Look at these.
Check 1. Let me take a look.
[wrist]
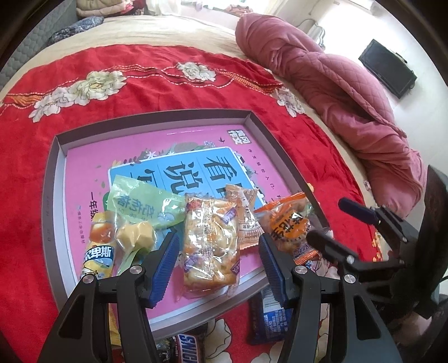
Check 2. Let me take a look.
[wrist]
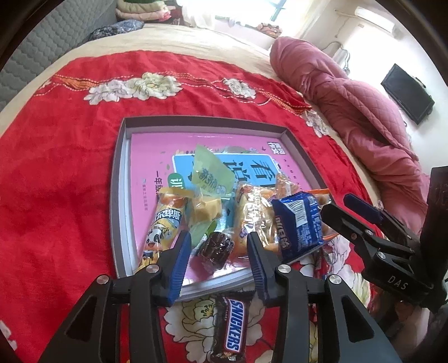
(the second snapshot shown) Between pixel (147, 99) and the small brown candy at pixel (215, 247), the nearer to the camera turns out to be the small brown candy at pixel (215, 247).
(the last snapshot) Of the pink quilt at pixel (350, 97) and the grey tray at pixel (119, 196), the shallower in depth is the grey tray.
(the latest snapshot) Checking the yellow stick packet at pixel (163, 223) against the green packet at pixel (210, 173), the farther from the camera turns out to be the green packet.
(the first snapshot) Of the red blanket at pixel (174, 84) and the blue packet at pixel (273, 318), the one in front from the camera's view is the blue packet.
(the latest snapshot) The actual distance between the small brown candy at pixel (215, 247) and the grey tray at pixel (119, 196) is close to 111 millimetres.
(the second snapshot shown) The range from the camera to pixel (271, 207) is 186 millimetres.
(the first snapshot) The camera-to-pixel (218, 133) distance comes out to 251 millimetres.
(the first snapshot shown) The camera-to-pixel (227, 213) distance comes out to 153 millimetres.
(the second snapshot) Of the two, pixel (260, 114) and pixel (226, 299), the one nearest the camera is pixel (226, 299).
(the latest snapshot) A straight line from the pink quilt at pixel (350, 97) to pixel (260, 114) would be 463 millimetres long.
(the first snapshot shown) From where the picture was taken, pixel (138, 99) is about 226 millimetres away.
